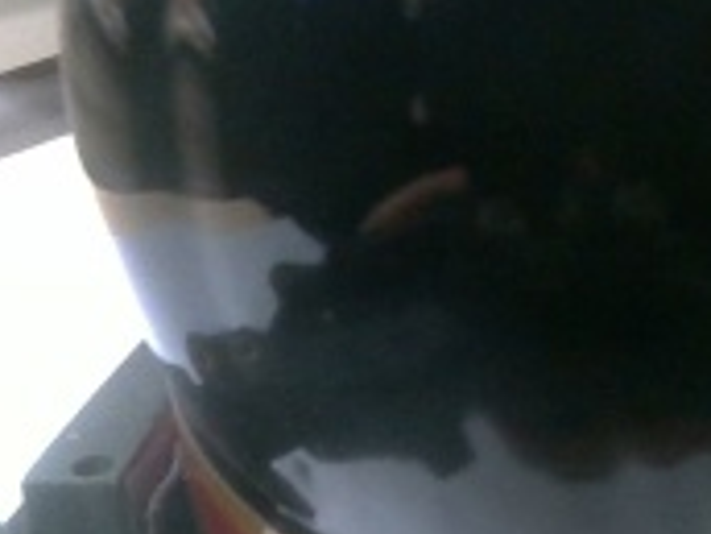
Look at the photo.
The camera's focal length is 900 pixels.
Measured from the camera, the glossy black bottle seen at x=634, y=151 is 4.2cm away.
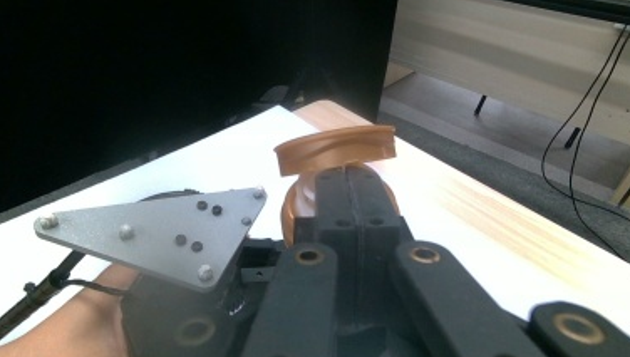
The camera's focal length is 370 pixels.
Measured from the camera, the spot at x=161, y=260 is 13.4cm away.
